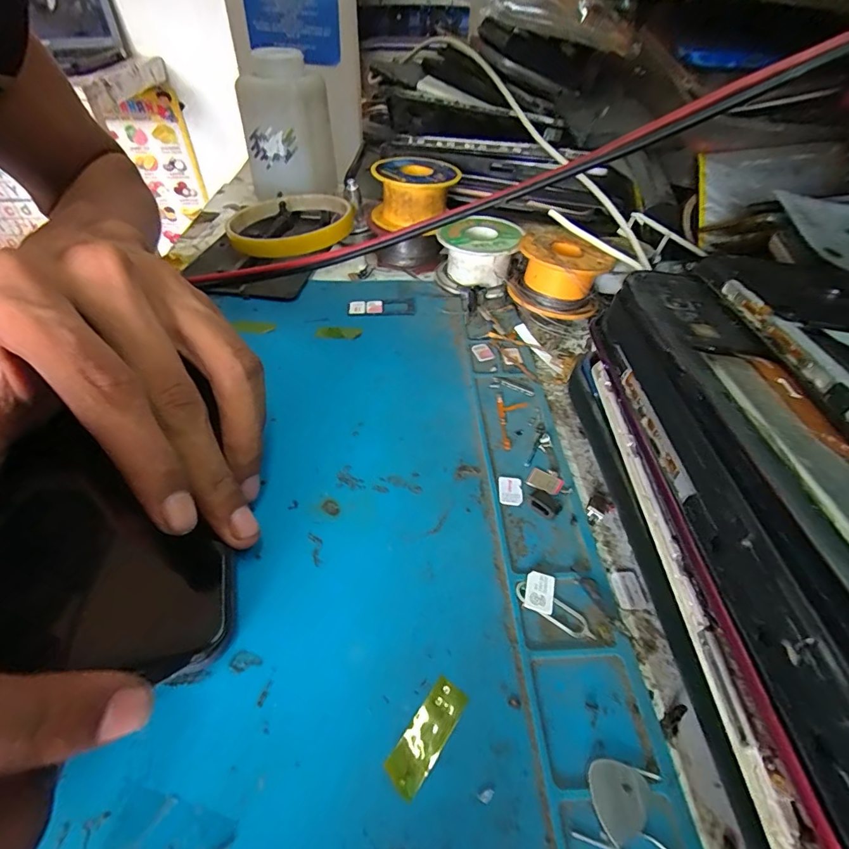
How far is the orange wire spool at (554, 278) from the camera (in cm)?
25.7
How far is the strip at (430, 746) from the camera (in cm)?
11.6
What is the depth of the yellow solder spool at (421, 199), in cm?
28.1
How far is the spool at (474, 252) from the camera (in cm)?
27.6
